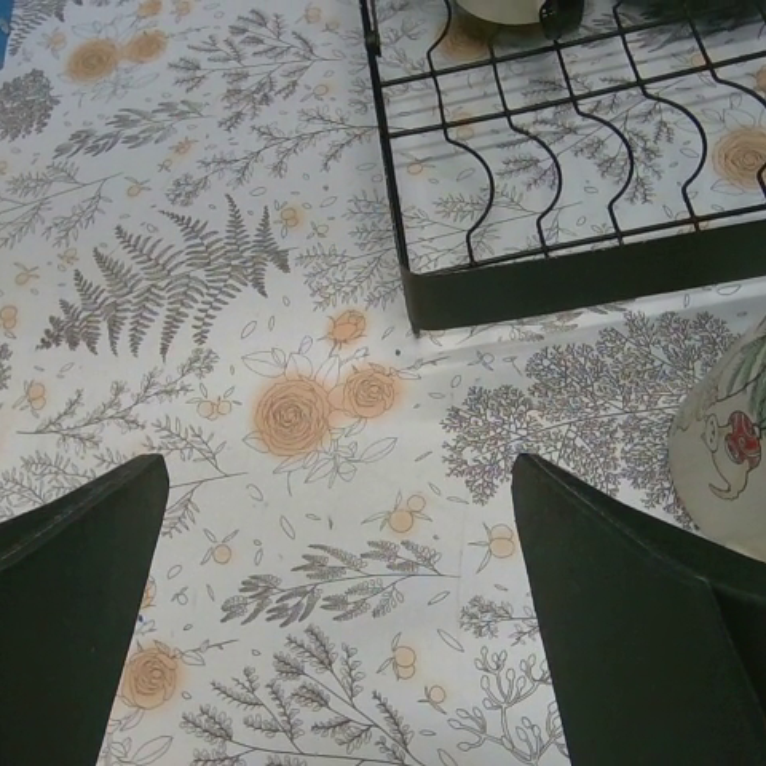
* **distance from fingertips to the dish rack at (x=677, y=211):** 10.8 inches
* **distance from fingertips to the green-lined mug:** 5.7 inches
